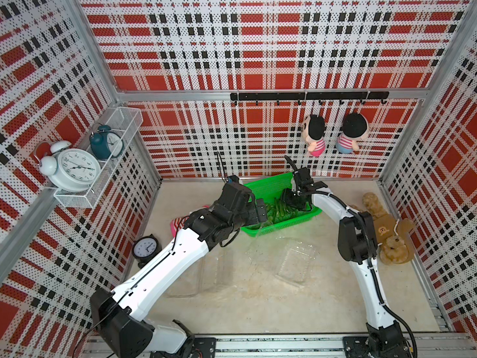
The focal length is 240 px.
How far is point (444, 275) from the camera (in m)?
0.875
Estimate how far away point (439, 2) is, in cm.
72.0
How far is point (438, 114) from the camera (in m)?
0.904
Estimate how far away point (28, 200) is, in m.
0.584
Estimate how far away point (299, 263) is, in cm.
94.8
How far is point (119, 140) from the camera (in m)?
0.776
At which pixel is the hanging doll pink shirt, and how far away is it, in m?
(313, 126), 0.966 m
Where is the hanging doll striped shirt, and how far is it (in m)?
(355, 127), 0.940 m
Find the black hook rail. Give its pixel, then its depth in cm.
(276, 96), 89.8 cm
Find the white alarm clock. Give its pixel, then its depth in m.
(67, 169), 0.623 m
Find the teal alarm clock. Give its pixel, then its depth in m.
(106, 144), 0.723 m
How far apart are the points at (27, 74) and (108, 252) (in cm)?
58.3
